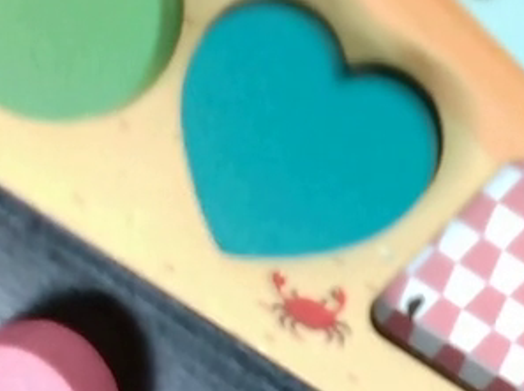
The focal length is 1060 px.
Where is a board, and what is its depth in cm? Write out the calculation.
Location: (103, 168)
Endpoints: (303, 380), (520, 46)
Size in the image = √((520 − 303)² + (380 − 46)²) = 398 px
True size ≈ 6.1 cm
Depth = focal length × true size ÷ size in the image = 1060 × 6.1 ÷ 398 = 16.2 cm
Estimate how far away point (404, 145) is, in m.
0.149
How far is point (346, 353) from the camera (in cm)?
16.4
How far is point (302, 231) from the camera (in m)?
0.153
